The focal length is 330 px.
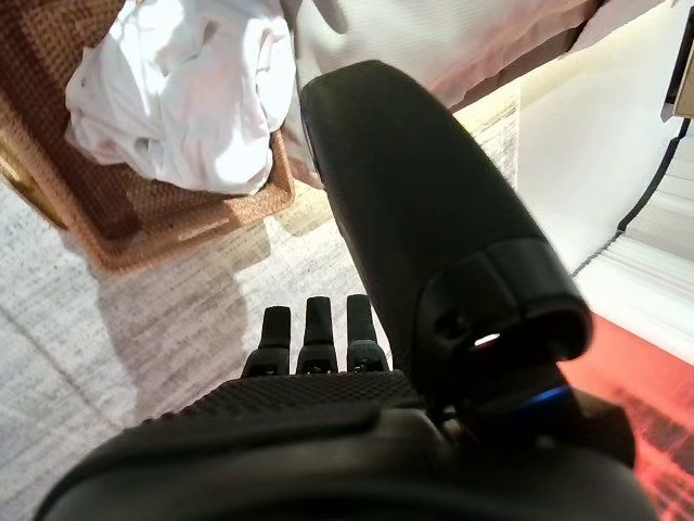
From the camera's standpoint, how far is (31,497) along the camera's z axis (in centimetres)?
85.0

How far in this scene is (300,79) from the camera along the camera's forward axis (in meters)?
0.439

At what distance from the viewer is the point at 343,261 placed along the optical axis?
1.072 m

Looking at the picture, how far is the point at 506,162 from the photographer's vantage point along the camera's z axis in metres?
1.458

